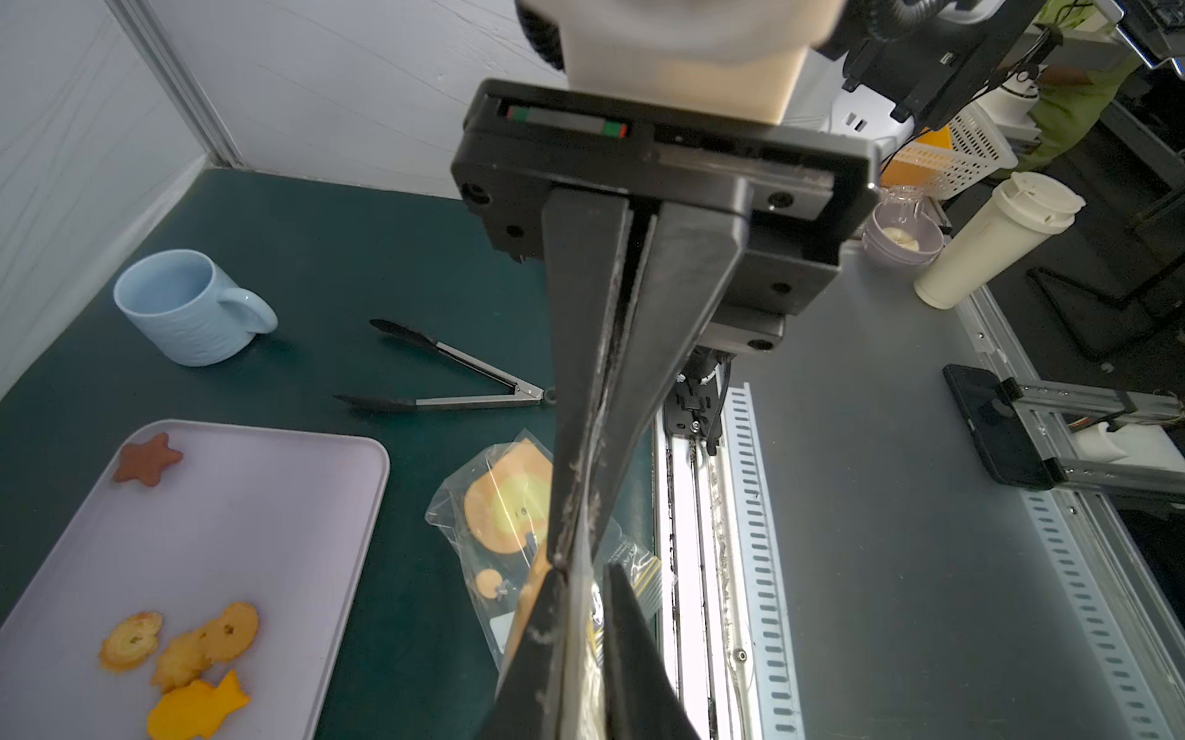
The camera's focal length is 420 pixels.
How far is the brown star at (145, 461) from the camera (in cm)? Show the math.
True span ≈ 4.7 cm
Opposite edges: (127, 444), (160, 476)
Apparent span = √((160 - 127)² + (476 - 444)²) = 46 px
Distance = focal length · true span / apparent span = 420 · 4.7 / 46 = 42.9 cm
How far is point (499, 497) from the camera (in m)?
0.423
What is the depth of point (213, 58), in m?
0.587
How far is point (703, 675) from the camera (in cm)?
38.7
